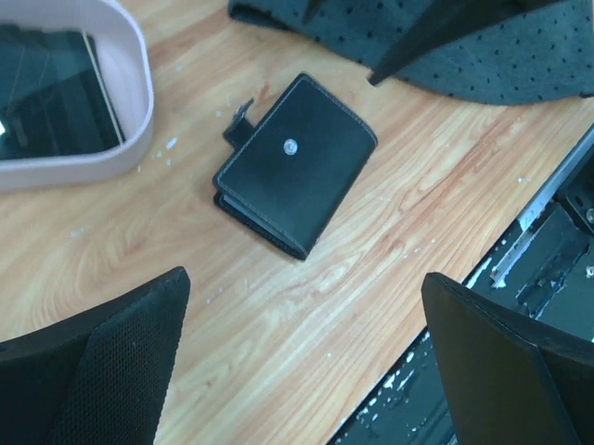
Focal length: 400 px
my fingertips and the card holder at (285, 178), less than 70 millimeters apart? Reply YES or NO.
NO.
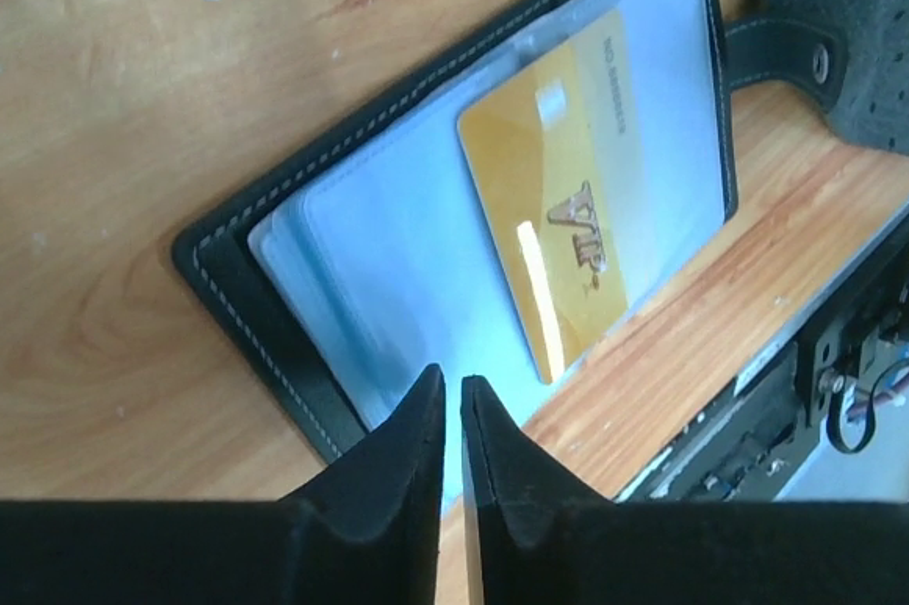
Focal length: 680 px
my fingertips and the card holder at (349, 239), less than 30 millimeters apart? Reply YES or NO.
NO.
